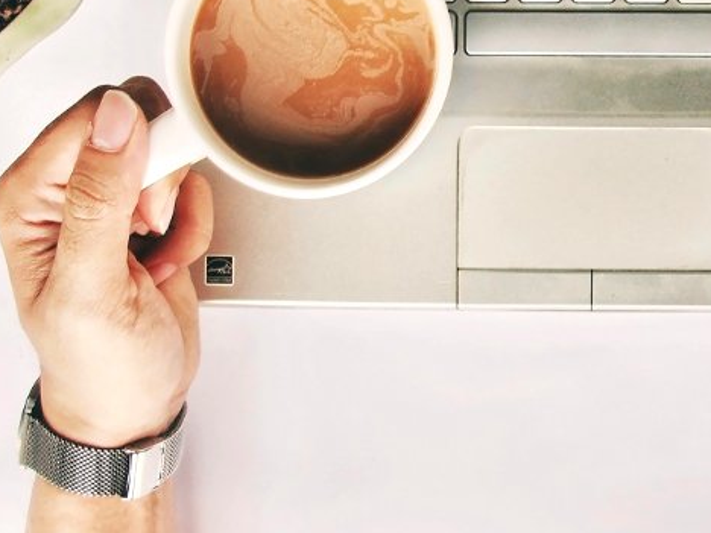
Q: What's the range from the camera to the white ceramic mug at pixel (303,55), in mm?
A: 498 millimeters
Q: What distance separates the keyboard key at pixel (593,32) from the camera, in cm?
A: 52.1 centimeters
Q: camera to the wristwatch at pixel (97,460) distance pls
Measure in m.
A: 0.531 meters
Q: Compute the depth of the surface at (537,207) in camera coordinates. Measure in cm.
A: 53.0 centimeters
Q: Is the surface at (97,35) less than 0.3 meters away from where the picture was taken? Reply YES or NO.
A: NO
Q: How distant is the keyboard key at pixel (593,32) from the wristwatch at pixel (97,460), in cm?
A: 24.3 centimeters
